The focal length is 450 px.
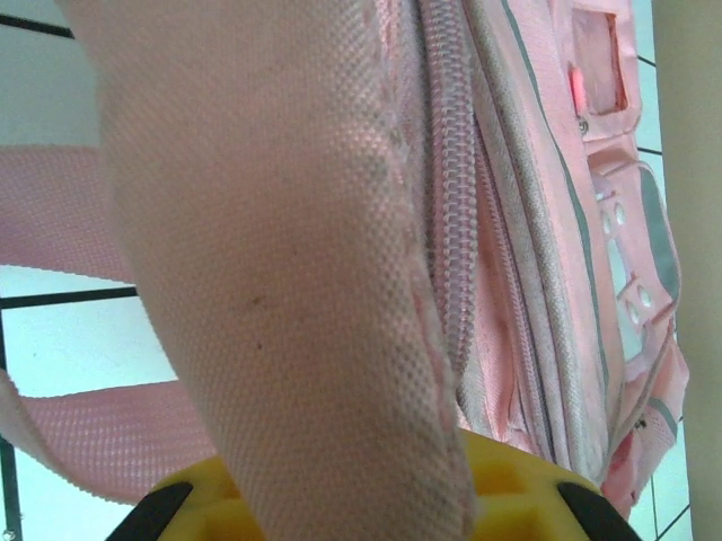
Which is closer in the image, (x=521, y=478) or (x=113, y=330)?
(x=521, y=478)

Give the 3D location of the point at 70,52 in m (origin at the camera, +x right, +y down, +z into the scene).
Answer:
(-0.110, -0.084, 0.168)

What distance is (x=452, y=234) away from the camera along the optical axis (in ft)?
0.344

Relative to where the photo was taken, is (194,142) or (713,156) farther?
(713,156)

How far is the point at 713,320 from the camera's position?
1.659 ft

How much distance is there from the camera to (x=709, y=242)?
505mm

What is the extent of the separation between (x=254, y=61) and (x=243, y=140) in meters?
0.014

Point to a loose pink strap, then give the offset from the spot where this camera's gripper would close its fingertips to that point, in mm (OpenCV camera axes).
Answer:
(68, 214), offset (-107, -55, 67)

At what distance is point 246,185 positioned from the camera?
0.219 feet

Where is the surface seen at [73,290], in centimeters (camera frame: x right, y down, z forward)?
(-10.7, 0.6, 16.6)

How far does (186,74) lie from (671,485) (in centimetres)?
60.9

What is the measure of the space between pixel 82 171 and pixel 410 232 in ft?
0.492

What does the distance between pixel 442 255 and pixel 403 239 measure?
0.144 feet

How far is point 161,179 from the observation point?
0.070m

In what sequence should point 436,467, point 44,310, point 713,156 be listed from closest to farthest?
point 436,467
point 44,310
point 713,156

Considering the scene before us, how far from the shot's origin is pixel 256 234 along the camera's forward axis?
65mm

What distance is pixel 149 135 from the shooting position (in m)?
0.072

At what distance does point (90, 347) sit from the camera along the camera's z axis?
168 millimetres
